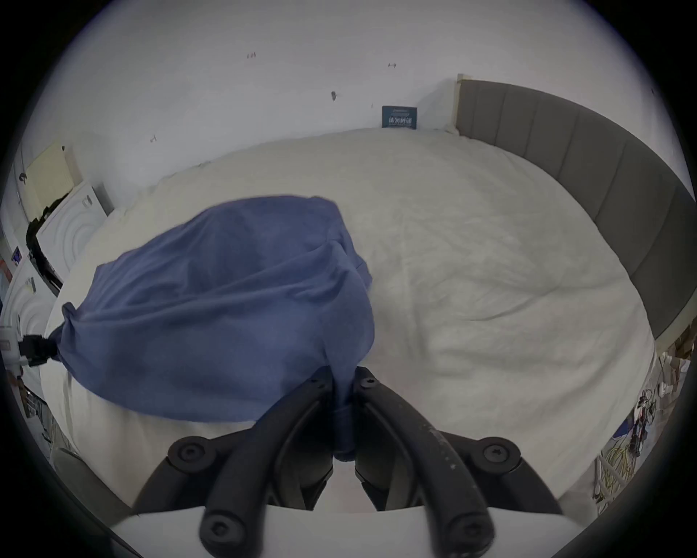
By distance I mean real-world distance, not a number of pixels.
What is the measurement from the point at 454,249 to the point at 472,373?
150 millimetres

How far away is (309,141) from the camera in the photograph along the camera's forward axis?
0.639m

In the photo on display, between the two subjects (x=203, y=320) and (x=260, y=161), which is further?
(x=260, y=161)

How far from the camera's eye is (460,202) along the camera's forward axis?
0.974 feet

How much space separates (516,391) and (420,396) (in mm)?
95

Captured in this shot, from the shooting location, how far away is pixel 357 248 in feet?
0.796

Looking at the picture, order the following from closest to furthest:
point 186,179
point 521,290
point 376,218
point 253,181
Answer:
1. point 521,290
2. point 376,218
3. point 253,181
4. point 186,179

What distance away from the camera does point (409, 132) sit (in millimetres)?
695

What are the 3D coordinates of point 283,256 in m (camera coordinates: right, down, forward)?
(-0.071, -0.025, 0.215)

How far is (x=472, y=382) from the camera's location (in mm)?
140

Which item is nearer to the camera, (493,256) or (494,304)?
(494,304)

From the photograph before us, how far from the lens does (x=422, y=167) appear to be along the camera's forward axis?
395mm

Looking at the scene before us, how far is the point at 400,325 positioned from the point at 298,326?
9.1 cm

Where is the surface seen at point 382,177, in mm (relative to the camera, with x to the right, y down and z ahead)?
(64, -195, 362)

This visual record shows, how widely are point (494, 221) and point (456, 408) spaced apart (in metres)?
0.275

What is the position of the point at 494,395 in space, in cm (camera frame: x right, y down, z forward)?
(12.5, 10.0, 12.9)

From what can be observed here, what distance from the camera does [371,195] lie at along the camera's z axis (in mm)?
319

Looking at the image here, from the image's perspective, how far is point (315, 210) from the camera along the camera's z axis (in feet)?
0.820

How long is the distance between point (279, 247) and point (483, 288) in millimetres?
232

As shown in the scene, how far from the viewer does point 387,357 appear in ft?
0.537

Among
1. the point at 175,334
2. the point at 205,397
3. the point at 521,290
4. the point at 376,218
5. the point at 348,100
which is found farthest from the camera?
the point at 348,100

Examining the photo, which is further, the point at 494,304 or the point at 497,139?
the point at 497,139

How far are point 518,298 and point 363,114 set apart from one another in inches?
39.19
